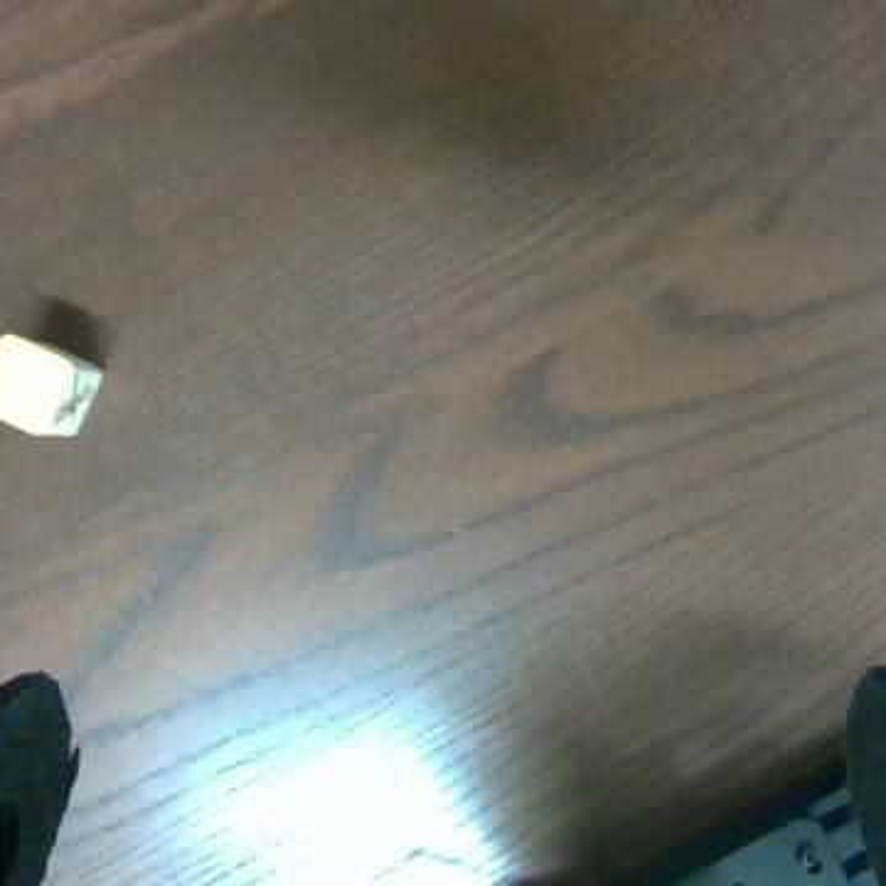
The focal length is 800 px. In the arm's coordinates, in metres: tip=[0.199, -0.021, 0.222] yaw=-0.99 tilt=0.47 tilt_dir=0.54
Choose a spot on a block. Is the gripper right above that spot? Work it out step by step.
Block: pixel (40, 382)
Spot straight below the gripper: (436, 547)
Gap right in the image ≈ -0.149 m
Gap up in the image ≈ 0.063 m
Image right, in the arm's axes = (cos(yaw), sin(yaw)) = (cos(-0.99), sin(-0.99)) = (0.549, -0.836)
Image up, in the arm's axes = (-sin(yaw), cos(yaw)) = (0.836, 0.549)
Move = gap right × image right + gap up × image up = -0.149 × (0.549, -0.836) + 0.063 × (0.836, 0.549) = (-0.029, 0.159) m
New position = tip + move = (0.199, -0.021) + (-0.029, 0.159) = (0.170, 0.138) m
Length of the move = √((-0.029)² + 0.159²) = 0.162 m
Lined up (within 0.02 m)? 0.162 ≥ 0.02, so no
